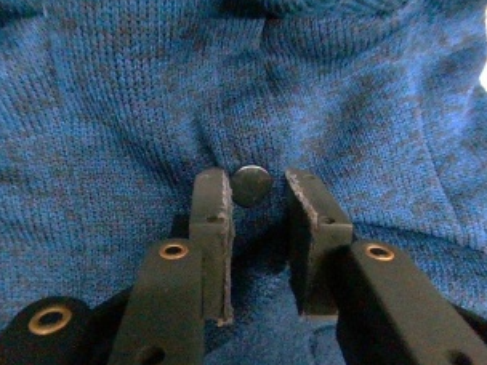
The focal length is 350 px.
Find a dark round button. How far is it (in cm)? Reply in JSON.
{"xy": [252, 184], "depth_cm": 9.8}
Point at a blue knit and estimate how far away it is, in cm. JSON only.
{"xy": [84, 103], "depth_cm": 9.2}
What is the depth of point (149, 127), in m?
0.092
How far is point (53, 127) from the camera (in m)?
0.092
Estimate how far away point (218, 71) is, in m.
0.097
